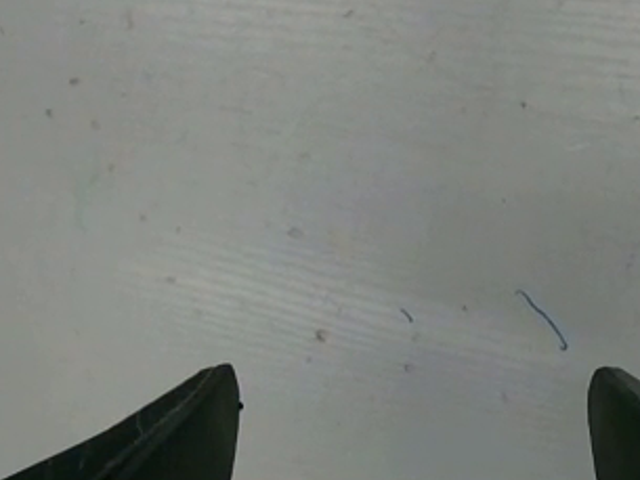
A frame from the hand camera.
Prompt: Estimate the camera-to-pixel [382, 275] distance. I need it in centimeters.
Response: Close to 27.2cm.

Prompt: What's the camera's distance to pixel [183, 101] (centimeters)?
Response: 28.8cm or so.

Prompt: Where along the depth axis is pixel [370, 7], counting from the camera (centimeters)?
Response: Estimated at 26.3cm.

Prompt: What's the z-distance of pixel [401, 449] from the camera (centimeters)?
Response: Close to 27.7cm.

